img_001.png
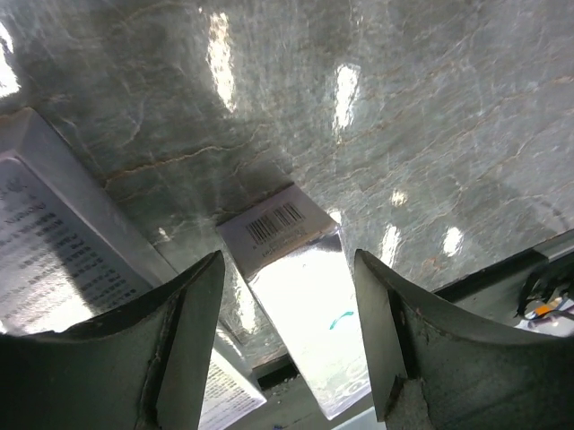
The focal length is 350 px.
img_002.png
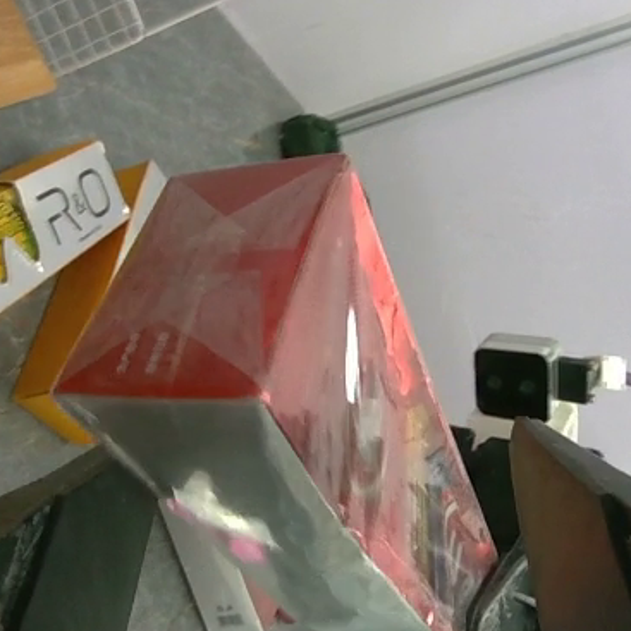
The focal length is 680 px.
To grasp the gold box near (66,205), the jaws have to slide left.
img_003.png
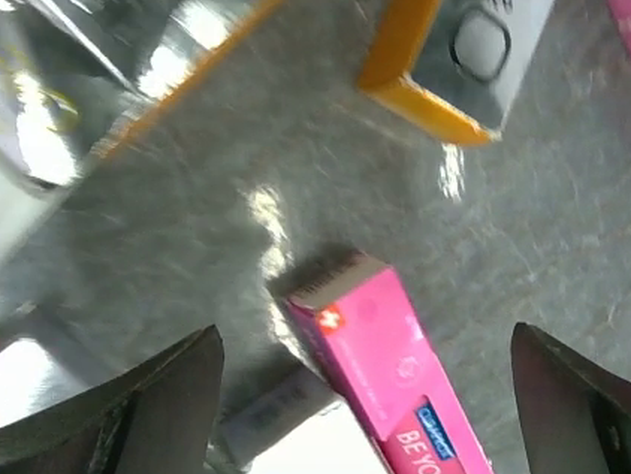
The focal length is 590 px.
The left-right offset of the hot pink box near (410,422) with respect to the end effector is 0.7 in to the right.
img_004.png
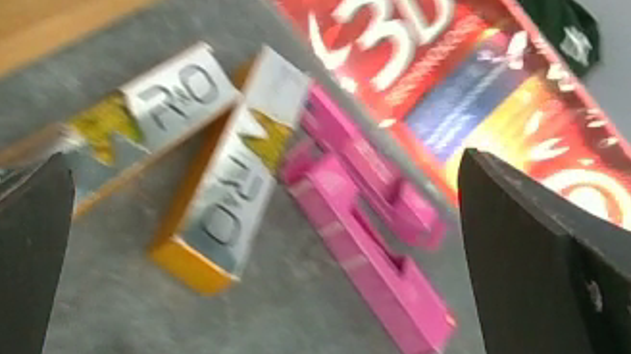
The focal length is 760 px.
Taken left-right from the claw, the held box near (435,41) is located 2.0 in to the right.
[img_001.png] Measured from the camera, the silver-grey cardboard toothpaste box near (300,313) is 6.2 in away.
